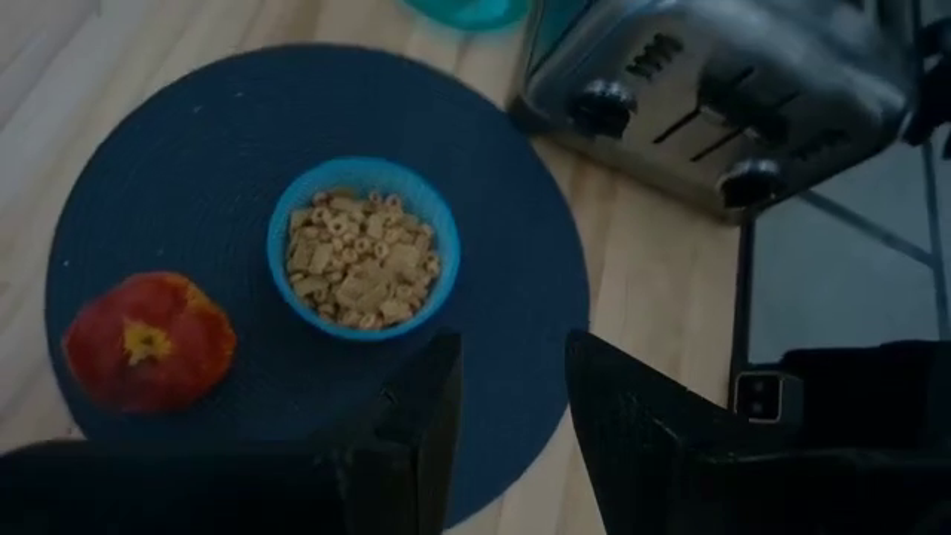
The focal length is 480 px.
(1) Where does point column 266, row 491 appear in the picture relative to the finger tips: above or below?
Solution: Below
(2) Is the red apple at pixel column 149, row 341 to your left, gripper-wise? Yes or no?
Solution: Yes
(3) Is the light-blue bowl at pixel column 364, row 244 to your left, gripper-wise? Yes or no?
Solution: Yes
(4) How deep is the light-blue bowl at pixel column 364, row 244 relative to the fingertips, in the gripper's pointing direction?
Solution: Approximately 20.1 centimetres
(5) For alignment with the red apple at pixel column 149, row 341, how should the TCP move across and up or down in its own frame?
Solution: Left by 17.1 centimetres, then down by 5.6 centimetres
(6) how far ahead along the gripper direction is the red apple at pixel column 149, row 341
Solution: Approximately 11.0 centimetres
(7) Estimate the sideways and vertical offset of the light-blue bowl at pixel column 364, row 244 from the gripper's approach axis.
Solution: Left by 8.4 centimetres, then down by 3.4 centimetres
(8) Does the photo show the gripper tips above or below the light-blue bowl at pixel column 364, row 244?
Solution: Below
